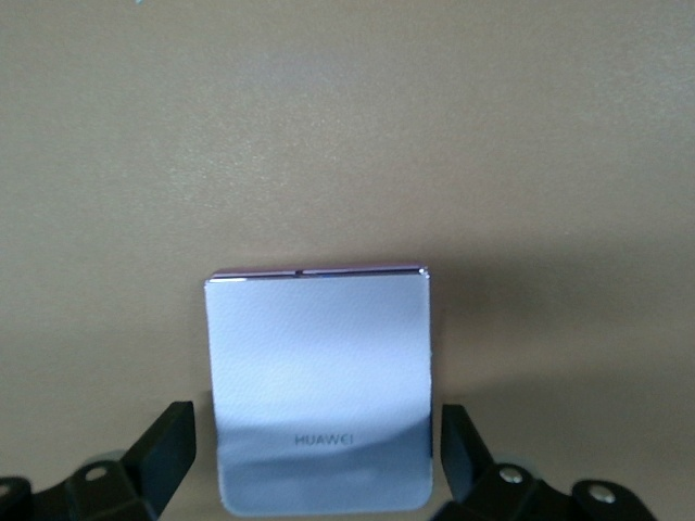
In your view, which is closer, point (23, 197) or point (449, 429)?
point (449, 429)

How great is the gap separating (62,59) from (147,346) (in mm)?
109

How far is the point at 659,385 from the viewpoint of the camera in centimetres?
15.2

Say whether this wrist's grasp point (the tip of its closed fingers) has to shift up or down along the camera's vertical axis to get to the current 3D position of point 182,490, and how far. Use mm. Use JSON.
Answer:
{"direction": "down", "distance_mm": 30}

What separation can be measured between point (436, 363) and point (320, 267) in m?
0.055

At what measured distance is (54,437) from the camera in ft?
0.534

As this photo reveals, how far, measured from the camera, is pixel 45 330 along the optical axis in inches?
6.26

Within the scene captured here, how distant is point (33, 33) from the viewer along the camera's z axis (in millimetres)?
149

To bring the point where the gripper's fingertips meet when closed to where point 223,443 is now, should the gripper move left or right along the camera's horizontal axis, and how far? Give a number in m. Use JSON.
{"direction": "left", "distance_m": 0.032}

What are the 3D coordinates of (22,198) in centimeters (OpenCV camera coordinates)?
(-12.2, -2.4, 15.5)

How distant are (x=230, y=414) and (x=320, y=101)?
0.367ft

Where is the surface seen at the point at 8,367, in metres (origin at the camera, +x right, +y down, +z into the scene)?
(-0.132, 0.041, 0.161)

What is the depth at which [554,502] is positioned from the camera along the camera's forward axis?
10.1 centimetres

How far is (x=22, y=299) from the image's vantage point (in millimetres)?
159

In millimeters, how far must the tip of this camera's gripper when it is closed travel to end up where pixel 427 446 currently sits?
44

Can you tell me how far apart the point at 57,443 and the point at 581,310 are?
8.10 inches

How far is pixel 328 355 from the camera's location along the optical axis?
0.453ft

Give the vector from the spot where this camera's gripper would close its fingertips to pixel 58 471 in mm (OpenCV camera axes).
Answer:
(-104, 23, 0)

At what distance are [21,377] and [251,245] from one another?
0.105 meters

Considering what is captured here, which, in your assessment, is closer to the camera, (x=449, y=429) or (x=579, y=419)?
(x=449, y=429)

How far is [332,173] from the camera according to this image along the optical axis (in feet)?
0.492

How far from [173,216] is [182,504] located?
112mm

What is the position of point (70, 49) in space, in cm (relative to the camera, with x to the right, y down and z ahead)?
(-10.1, -7.6, 14.9)

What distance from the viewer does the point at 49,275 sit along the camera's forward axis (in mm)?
157
